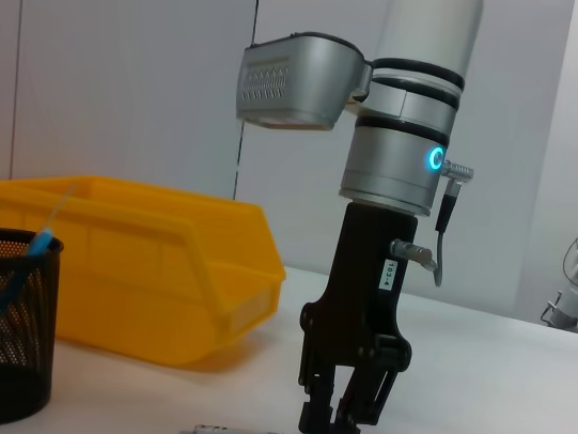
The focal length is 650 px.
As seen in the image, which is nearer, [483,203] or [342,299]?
[342,299]

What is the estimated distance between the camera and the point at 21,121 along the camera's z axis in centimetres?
57.3

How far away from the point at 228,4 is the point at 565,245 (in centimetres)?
197.5

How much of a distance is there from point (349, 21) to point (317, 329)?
0.581m

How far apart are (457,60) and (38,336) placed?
0.296m

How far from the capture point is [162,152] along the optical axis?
30.42 inches

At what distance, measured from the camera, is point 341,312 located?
362 millimetres

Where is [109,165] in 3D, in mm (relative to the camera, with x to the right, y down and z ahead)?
(-188, -54, 689)

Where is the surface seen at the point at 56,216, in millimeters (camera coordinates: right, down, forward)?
(-182, 0, 515)

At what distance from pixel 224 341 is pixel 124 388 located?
79mm

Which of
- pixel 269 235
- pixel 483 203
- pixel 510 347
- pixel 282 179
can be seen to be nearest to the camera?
pixel 269 235

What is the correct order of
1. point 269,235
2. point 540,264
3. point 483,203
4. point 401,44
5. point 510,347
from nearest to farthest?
point 401,44 → point 269,235 → point 510,347 → point 483,203 → point 540,264

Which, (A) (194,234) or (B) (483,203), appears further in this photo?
(B) (483,203)

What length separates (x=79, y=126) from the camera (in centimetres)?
63.9

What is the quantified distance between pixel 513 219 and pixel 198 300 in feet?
1.573

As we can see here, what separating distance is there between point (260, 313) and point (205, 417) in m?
0.135

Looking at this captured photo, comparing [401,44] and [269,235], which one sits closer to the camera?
[401,44]

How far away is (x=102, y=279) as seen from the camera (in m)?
0.513

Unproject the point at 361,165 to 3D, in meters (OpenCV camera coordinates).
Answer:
(0.040, -0.028, 0.355)

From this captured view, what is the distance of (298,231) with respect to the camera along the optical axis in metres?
0.913

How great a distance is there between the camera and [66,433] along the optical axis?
39.6cm

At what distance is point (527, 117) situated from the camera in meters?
0.793

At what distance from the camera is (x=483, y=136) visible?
0.812 m
